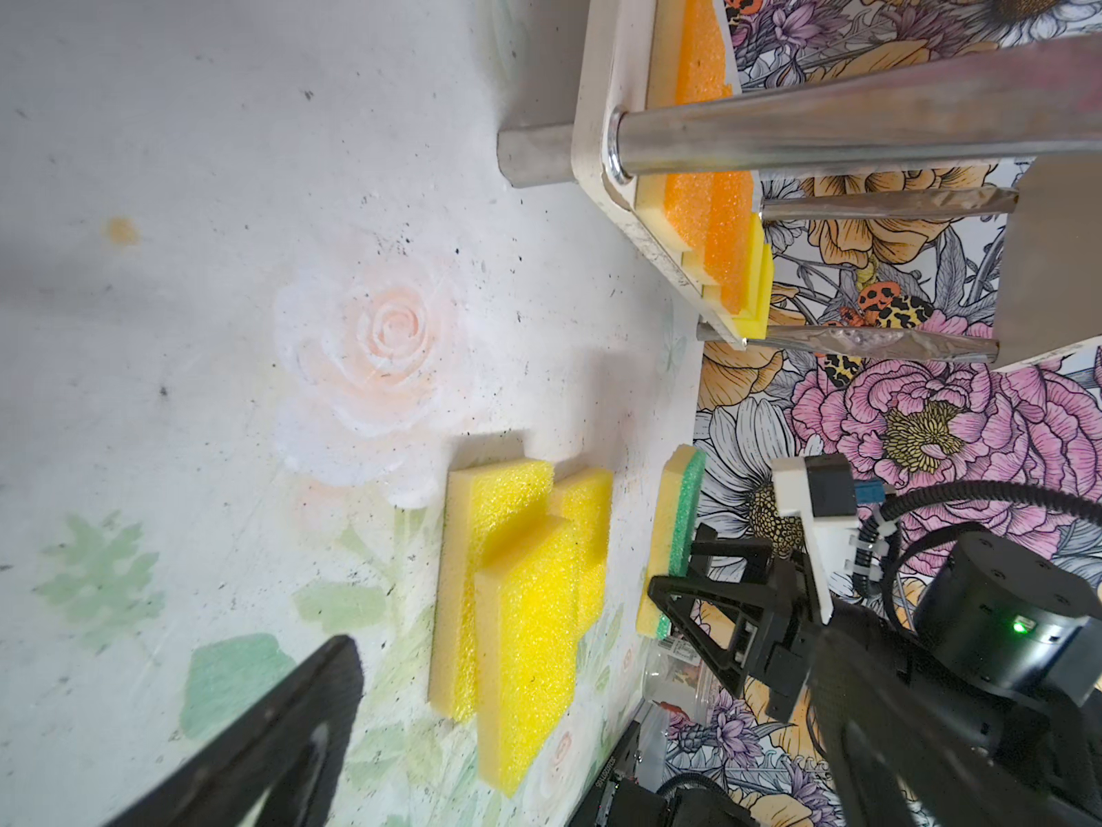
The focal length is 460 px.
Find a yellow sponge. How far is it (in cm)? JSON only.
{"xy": [530, 575], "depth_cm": 22.9}
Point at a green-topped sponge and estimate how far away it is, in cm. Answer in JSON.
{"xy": [682, 475], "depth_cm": 33.5}
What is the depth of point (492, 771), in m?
0.23
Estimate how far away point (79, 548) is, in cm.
11.5
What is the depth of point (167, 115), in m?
0.12
